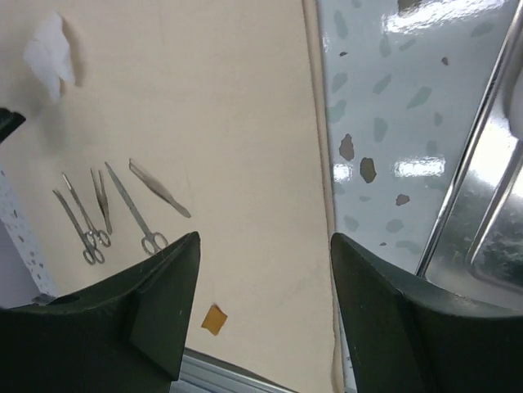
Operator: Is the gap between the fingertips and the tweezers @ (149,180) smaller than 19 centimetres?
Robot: No.
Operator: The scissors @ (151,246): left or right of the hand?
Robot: Left.
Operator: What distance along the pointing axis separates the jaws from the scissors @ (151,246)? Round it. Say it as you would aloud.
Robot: Fifteen centimetres.
